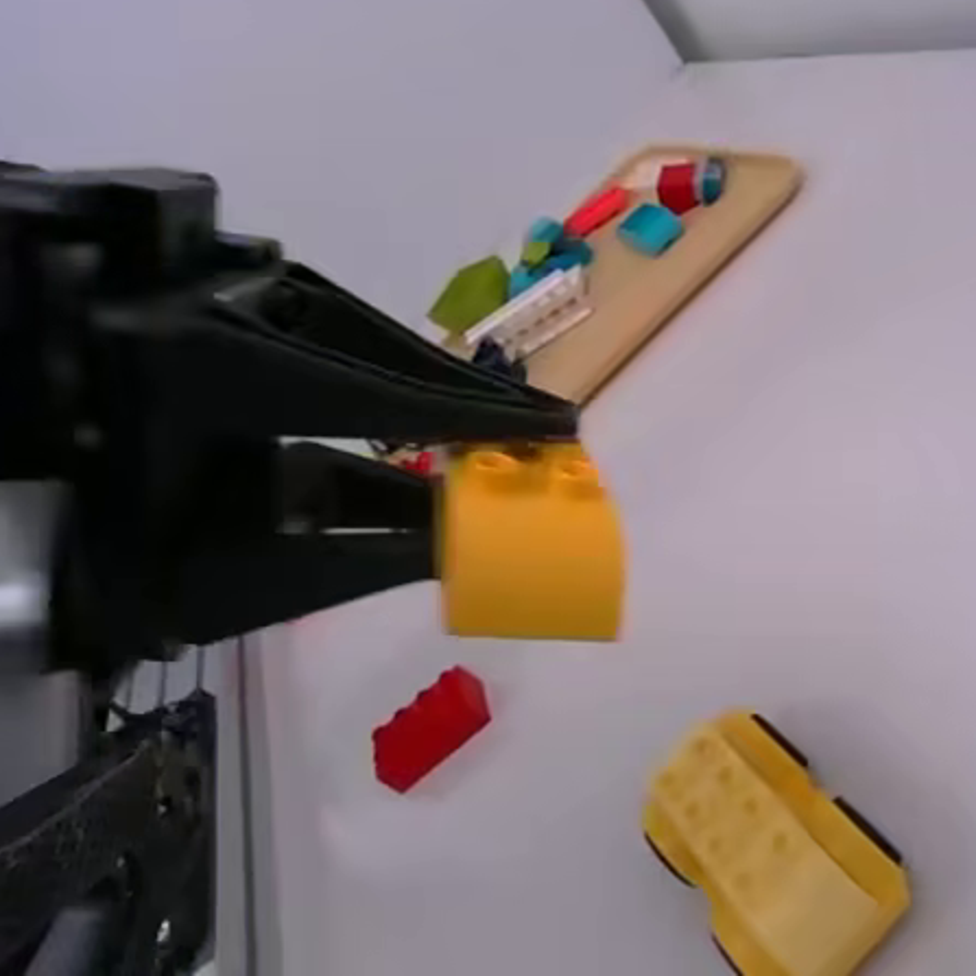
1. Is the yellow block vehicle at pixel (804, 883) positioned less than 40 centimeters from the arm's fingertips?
Yes.
